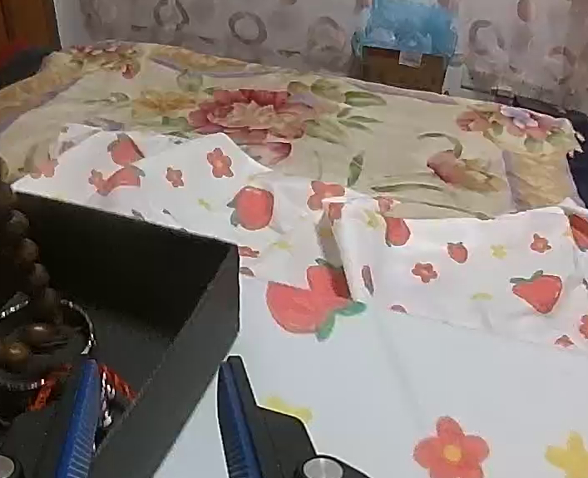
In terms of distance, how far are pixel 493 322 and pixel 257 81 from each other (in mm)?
867

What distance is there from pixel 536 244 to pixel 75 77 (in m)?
1.067

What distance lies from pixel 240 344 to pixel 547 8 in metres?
1.923

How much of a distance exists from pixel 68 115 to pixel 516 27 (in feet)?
5.271

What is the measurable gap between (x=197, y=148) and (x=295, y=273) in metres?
0.319

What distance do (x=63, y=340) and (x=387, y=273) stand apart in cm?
49.8

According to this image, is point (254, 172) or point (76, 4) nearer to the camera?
point (254, 172)

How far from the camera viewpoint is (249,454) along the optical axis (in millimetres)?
87

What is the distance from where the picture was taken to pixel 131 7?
197.0 centimetres

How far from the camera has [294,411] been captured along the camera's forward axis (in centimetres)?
21.6

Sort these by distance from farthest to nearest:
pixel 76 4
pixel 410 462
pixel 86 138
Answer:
pixel 76 4, pixel 86 138, pixel 410 462

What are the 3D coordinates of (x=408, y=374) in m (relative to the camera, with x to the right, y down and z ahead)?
(0.057, 0.063, 0.235)

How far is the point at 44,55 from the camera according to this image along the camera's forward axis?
3.909 ft

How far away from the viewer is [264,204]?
30.65 inches

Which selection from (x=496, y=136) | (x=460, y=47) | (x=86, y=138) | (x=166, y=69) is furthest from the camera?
(x=460, y=47)

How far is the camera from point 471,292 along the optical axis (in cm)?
66.2

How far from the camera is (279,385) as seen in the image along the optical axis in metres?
0.226

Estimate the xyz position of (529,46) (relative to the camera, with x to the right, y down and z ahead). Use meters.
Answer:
(0.938, -0.704, 1.714)

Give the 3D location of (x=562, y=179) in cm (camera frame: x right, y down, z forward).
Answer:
(57.8, -12.1, 97.3)

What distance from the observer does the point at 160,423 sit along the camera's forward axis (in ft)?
0.574

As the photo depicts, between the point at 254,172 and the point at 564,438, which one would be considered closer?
the point at 564,438

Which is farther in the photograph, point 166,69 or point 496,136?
point 166,69

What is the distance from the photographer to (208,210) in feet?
2.492
